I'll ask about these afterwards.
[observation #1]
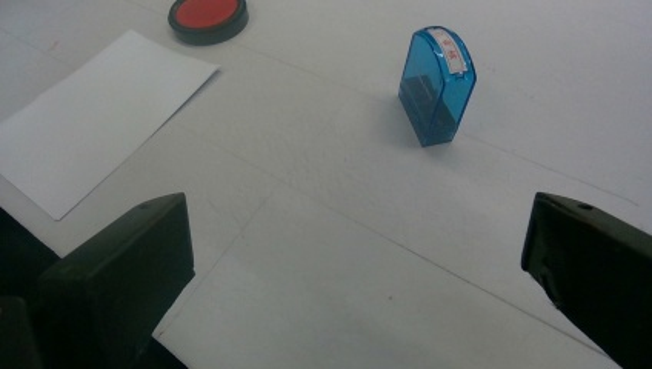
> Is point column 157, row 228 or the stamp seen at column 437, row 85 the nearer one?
Point column 157, row 228.
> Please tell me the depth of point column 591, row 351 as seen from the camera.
15.5 centimetres.
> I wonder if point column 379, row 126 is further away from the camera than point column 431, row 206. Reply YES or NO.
YES.
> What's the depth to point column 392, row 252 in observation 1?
18.3 centimetres.
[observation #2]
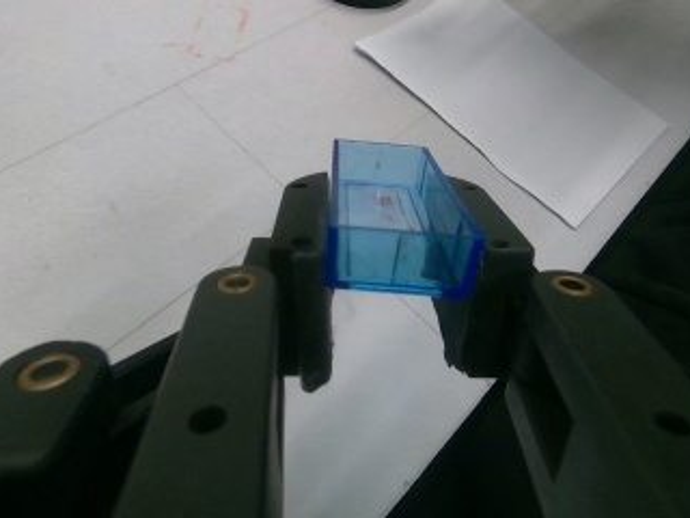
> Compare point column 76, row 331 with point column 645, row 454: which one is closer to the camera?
Point column 645, row 454.
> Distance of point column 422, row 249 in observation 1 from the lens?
18.3 centimetres.
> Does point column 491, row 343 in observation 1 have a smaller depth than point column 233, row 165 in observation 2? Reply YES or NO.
YES.
